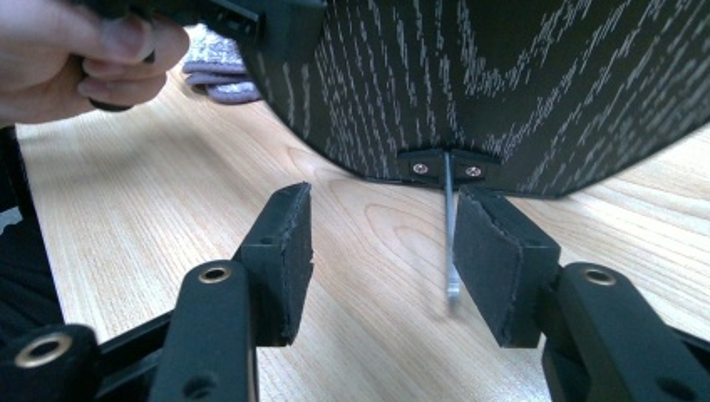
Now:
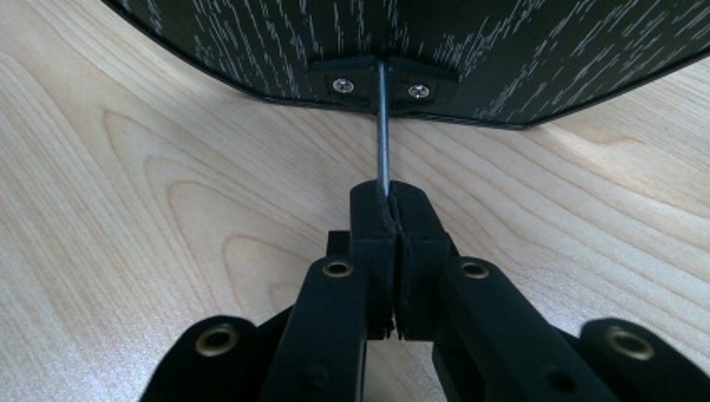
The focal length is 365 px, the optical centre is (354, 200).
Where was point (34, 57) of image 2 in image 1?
[245, 124]
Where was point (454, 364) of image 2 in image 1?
on the gripper
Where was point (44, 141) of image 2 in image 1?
[257, 162]
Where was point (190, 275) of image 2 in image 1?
[346, 222]
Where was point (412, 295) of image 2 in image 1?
moved
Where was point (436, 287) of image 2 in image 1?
on the gripper
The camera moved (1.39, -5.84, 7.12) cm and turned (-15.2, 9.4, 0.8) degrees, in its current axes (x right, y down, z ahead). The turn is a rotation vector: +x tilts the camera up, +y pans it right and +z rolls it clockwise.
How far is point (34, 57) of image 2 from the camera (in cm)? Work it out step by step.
Same point in image 1: (245, 124)
Lens distortion: small
Corrected for the turn = (245, 124) rotated by (15.2, -9.4, -0.8) degrees = (158, 7)
Disparity in x = 158 − 34 = 124 px
Pixels from centre = 158 − 354 = -196 px
Depth = (focal length × move right − pixels from centre × move ahead) ÷ disparity = (365 × 1.39 − (-196) × 7.12) ÷ 124 = (507.35 − (-1395.52)) ÷ 124 = 1902.87 ÷ 124 = 15.3 cm
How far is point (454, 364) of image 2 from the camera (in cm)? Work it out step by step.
Same point in image 1: it moves with the camera, so can't triangulate
Depth ≈ 6.7 cm
